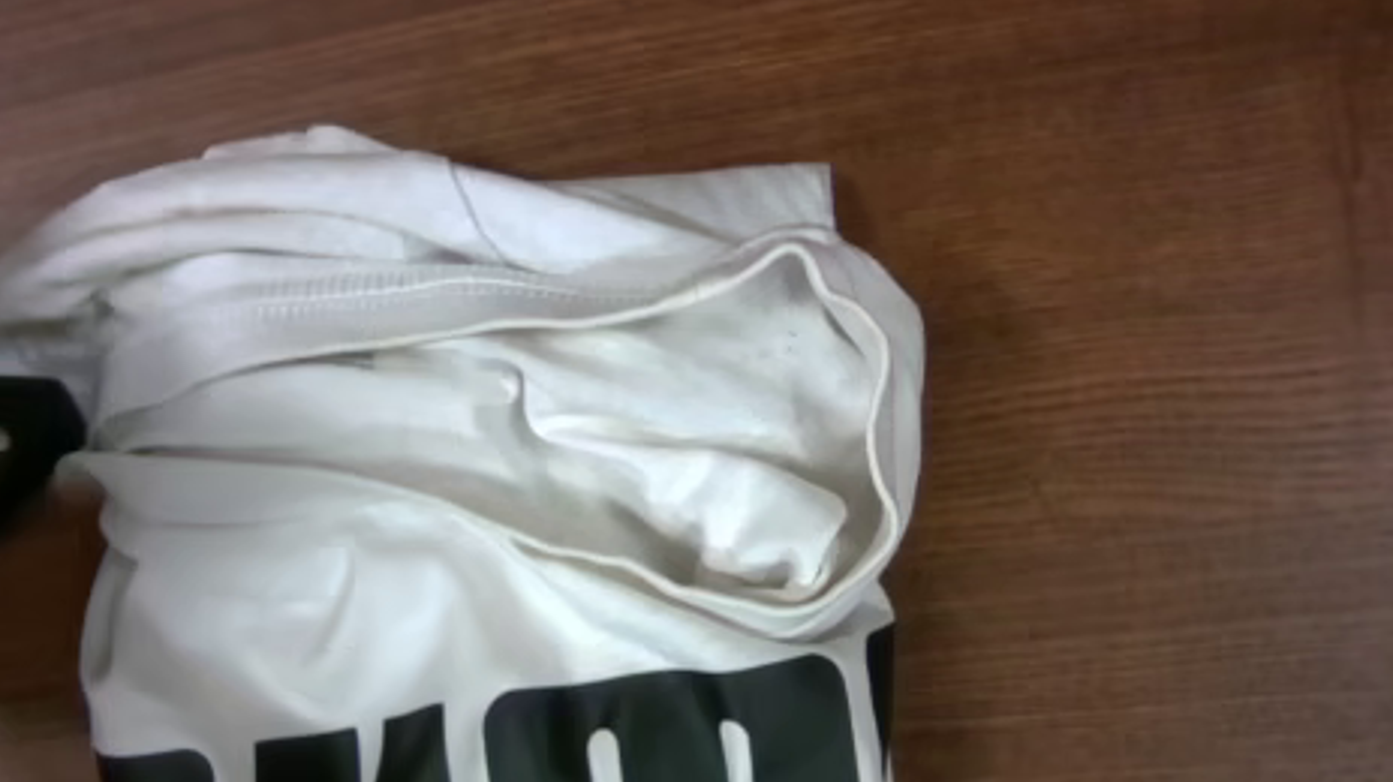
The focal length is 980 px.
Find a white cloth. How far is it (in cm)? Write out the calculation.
Location: (503, 410)
Edges: (89, 623), (911, 505)
Size in the image = sqrt((911 - 89)^2 + (623 - 505)^2) = 830 px
True size ≈ 19.7 cm
Distance = focal length * true size / size in the image = 980 * 19.7 / 830 = 23.3 cm
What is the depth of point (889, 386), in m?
0.21
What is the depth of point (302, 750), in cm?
22.8
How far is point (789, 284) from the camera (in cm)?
21.4
